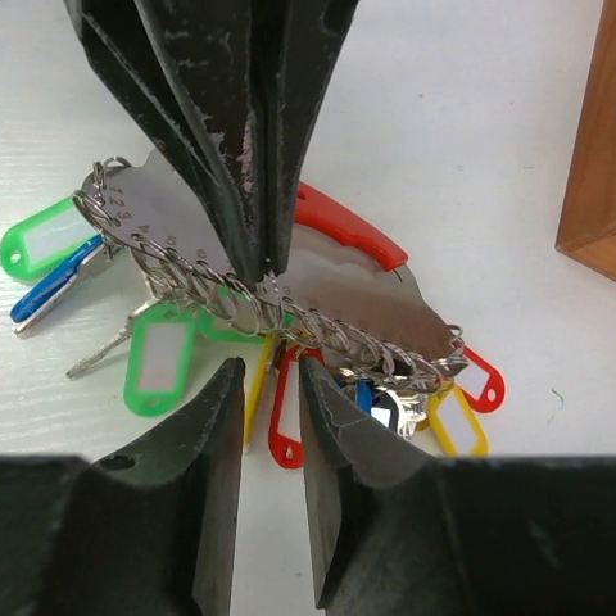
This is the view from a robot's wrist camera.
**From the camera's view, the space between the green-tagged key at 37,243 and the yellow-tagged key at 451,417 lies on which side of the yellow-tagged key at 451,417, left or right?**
Left

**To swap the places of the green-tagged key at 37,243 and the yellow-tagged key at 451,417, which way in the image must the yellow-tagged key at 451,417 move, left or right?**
Left

